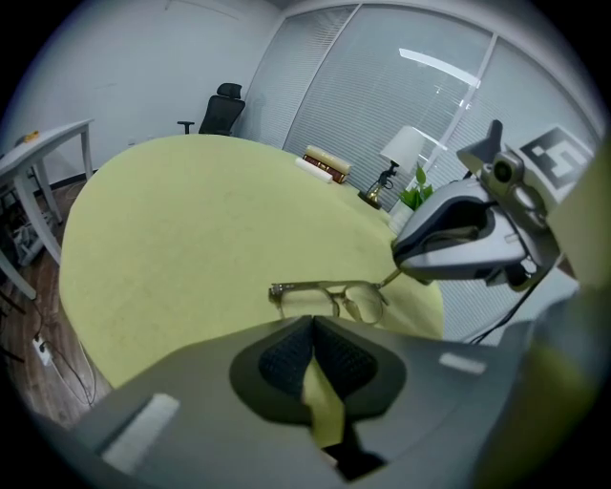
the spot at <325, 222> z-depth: 0.27 meters
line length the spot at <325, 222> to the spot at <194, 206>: 0.21 meters
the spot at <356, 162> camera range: 0.87 meters
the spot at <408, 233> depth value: 0.11 meters
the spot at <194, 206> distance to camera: 0.15 meters
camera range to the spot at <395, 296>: 0.20 meters
